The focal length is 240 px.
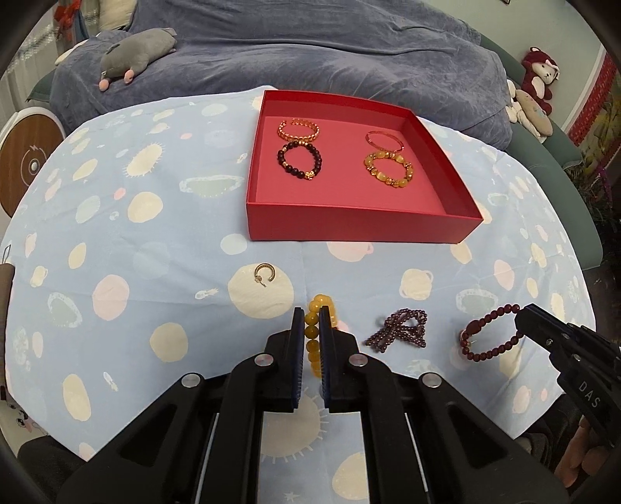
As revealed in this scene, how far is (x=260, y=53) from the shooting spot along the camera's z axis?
66.4 centimetres

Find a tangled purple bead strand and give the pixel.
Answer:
[400,328]

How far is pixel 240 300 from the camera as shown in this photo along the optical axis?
0.602 ft

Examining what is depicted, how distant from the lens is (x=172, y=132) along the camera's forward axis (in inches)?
11.33

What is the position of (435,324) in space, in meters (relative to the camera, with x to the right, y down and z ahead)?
(0.116, 0.068, 0.195)

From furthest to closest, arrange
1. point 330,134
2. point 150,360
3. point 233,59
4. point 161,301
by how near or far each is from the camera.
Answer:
point 233,59 → point 330,134 → point 161,301 → point 150,360

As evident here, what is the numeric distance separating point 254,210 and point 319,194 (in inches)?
3.85

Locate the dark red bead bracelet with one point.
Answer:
(490, 333)

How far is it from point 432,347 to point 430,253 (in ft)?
0.333

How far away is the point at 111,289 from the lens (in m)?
0.165

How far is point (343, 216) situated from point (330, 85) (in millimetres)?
746

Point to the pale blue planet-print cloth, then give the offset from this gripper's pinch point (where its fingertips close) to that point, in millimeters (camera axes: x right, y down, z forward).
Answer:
(154,217), offset (-163, -71, 79)

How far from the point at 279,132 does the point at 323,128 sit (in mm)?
71

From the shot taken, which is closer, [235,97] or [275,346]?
[275,346]

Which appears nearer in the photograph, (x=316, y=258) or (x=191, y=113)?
(x=316, y=258)

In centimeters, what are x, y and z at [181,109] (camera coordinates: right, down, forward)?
(-23.6, -26.0, 33.0)

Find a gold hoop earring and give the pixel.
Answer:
(264, 273)

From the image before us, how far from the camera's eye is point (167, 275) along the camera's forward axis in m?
0.183

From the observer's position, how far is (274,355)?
8.3 cm

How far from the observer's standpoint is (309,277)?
203 millimetres

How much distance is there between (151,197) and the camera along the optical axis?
222 mm
